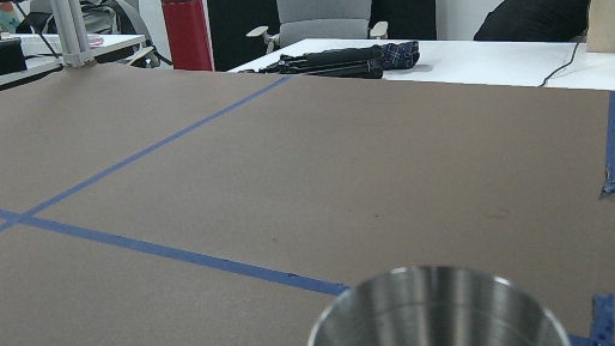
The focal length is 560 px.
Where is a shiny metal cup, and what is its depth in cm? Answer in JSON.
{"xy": [439, 335], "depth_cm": 12.5}
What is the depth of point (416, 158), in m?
0.469
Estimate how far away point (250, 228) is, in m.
0.381
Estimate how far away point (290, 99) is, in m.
0.652
